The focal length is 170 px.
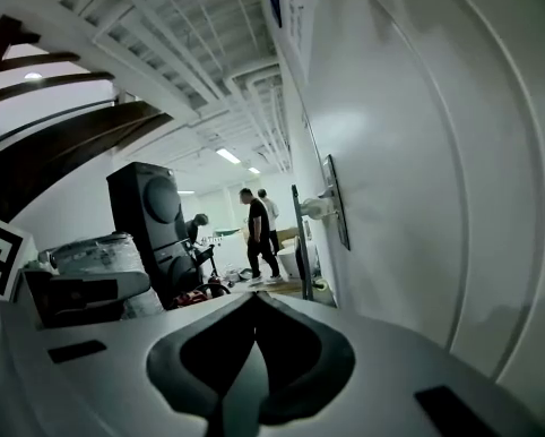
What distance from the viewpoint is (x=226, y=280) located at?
2979 mm

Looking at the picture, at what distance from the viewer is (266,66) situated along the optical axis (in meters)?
1.167

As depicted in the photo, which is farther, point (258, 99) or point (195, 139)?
point (195, 139)

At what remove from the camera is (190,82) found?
119.3 cm

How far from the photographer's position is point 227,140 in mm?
3247

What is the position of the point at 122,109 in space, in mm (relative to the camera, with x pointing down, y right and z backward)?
(-902, -1231, -951)

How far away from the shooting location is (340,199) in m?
0.546

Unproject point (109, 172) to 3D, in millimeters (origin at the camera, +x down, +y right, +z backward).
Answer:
(-682, -2506, -1913)

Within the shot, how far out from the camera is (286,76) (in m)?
1.021

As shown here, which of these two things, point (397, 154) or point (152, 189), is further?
point (152, 189)

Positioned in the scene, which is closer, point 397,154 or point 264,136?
point 397,154

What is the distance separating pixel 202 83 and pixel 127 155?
72.78 inches

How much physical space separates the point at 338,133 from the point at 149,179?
163.5 cm

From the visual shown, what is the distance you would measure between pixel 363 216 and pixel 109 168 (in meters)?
3.221

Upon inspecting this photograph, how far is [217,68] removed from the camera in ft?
4.330

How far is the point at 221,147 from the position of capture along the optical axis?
9.917 feet

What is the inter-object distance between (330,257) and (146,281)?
1.229m

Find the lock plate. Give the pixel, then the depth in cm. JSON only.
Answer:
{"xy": [335, 195], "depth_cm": 55.7}
